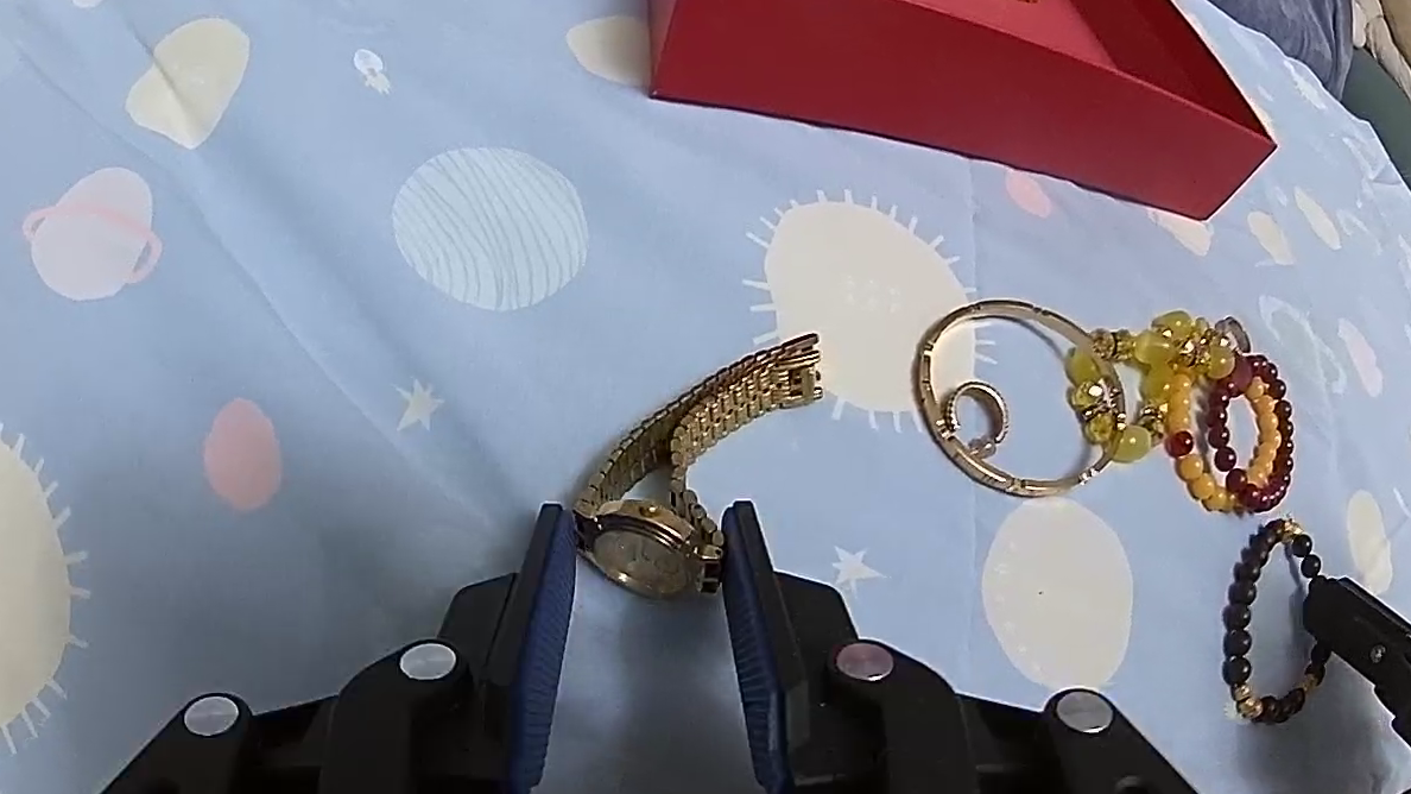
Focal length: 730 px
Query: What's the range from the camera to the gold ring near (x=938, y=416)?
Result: Estimated at 6.4 inches.
